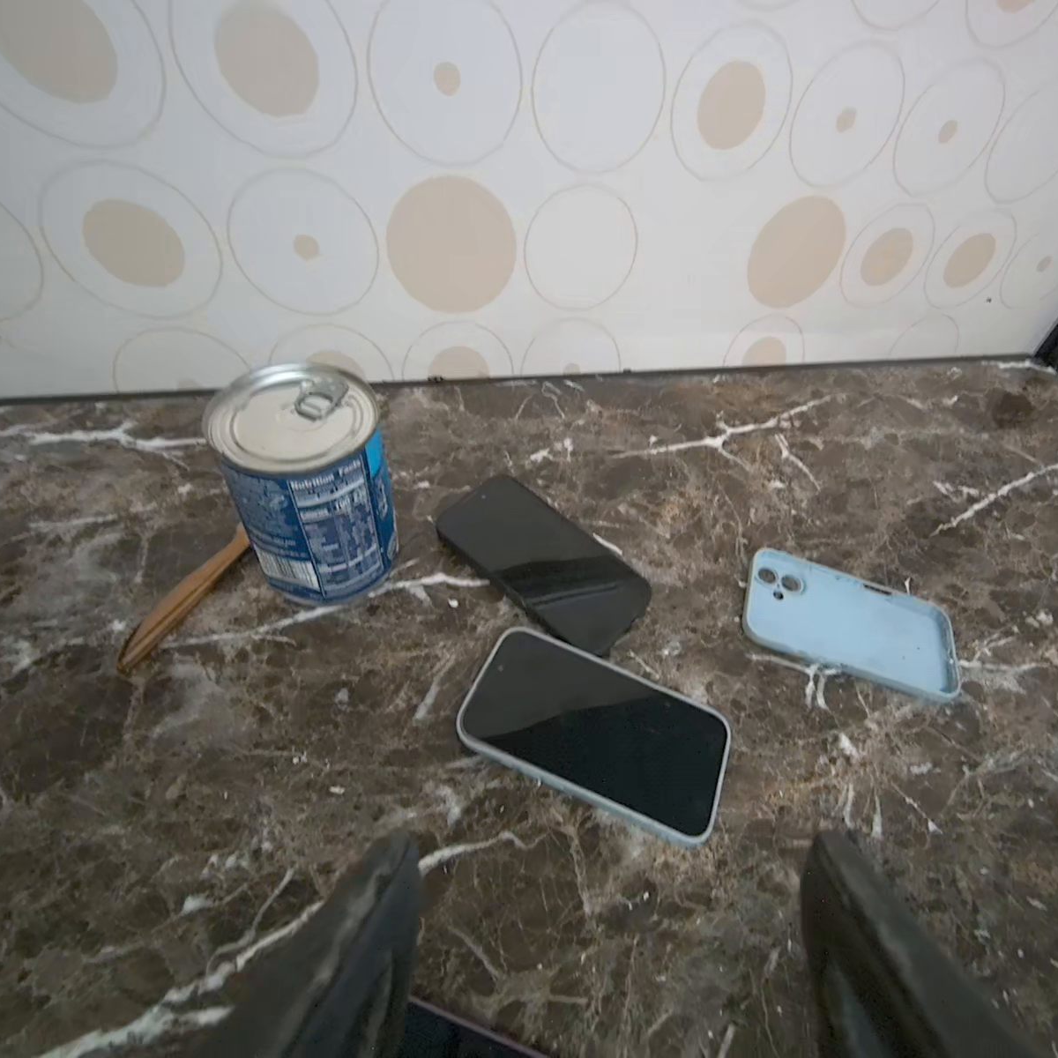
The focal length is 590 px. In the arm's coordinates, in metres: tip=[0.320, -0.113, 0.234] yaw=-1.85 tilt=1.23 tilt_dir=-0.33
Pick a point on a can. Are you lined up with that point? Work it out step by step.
Can: at (295, 416)
Spot straight below the gripper: (526, 1037)
Error right in the image ~ -0.153 m
Error up in the image ~ 0.239 m
Image right, in the arm's axes = (cos(yaw), sin(yaw)) = (cos(-1.85), sin(-1.85)) = (-0.276, -0.961)
Image up, in the arm's axes = (-sin(yaw), cos(yaw)) = (0.961, -0.276)
Move = error right * image right + error up * image up = -0.153 * (-0.276, -0.961) + 0.239 * (0.961, -0.276) = (0.272, 0.081) m
Goal = tip + move = (0.320, -0.113) + (0.272, 0.081) = (0.592, -0.032) m
Distance to move = sqrt(0.272**2 + 0.081**2) = 0.284 m
Lined up (within 0.02 m)? 0.284 >= 0.02, so no
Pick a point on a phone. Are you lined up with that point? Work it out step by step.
Phone: at (572, 721)
Spot straight below the gripper: (526, 1037)
Error right in the image ~ 0.014 m
Error up in the image ~ 0.132 m
Image right, in the arm's axes = (cos(yaw), sin(yaw)) = (cos(-1.85), sin(-1.85)) = (-0.276, -0.961)
Image up, in the arm's axes = (-sin(yaw), cos(yaw)) = (0.961, -0.276)
Move = error right * image right + error up * image up = 0.014 * (-0.276, -0.961) + 0.132 * (0.961, -0.276) = (0.123, -0.050) m
Goal = tip + move = (0.320, -0.113) + (0.123, -0.050) = (0.443, -0.163) m
Distance to move = sqrt(0.123**2 + (-0.050)**2) = 0.133 m
Lined up (within 0.02 m)? 0.133 >= 0.02, so no
